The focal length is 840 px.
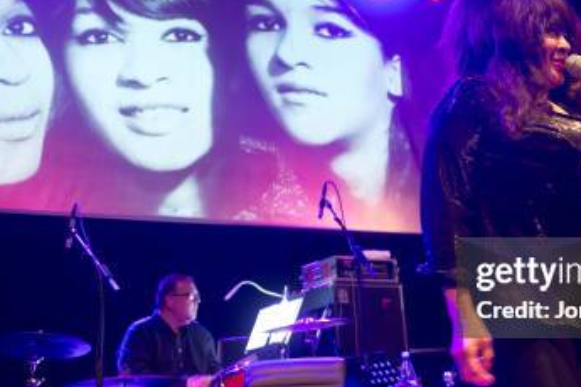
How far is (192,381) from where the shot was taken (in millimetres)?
5013

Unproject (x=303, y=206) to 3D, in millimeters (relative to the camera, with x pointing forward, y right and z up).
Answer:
(5814, 96, -86)

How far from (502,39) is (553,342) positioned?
0.84 meters

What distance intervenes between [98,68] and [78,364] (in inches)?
86.9

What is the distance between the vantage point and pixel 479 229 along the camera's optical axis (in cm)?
207

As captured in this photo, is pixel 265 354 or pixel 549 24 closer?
pixel 549 24

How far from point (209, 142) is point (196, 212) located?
498mm

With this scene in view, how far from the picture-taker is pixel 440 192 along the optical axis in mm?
2095

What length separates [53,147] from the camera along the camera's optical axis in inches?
210

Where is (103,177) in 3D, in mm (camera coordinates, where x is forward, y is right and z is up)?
(5399, -1165, 102)

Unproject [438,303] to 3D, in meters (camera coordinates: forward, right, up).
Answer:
(7.43, 1.32, -0.98)

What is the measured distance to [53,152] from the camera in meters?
5.32

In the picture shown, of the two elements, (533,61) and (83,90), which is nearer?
(533,61)

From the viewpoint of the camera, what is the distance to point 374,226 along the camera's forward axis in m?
5.93

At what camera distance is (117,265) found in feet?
21.2

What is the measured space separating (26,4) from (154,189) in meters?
1.41

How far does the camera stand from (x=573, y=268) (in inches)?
78.8

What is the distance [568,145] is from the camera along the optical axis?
2.06m

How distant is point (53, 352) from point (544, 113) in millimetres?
3453

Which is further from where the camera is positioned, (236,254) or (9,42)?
(236,254)

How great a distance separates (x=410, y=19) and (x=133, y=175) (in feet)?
8.40

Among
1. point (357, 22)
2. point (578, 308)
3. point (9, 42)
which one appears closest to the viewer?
point (578, 308)

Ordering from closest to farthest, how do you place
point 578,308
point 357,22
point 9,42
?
1. point 578,308
2. point 9,42
3. point 357,22
